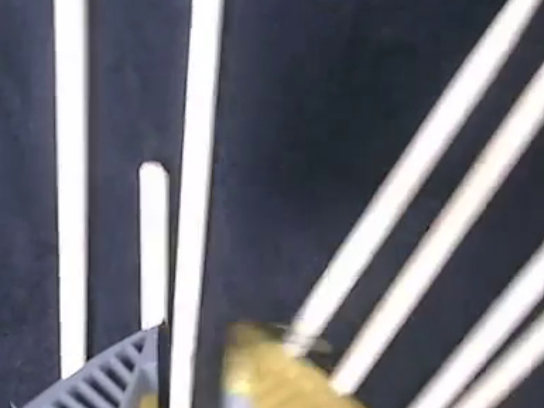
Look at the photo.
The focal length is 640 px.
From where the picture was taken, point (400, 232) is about 0.16 meters away.
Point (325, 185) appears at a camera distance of 0.15 meters.
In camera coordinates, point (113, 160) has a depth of 0.15 meters.
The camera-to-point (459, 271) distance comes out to 0.17 meters.
